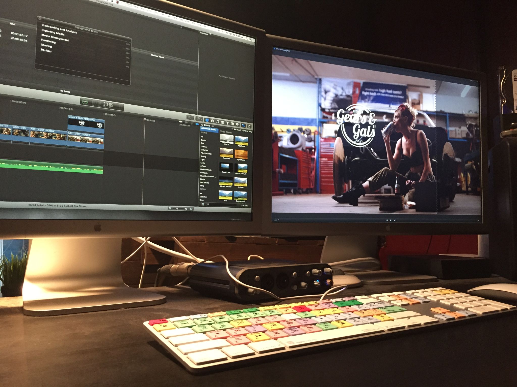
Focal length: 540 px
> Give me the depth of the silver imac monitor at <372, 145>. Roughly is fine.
~103 cm
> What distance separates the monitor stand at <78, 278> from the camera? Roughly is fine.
~80 cm
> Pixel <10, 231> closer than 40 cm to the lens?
no
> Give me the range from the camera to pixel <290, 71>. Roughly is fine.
~97 cm
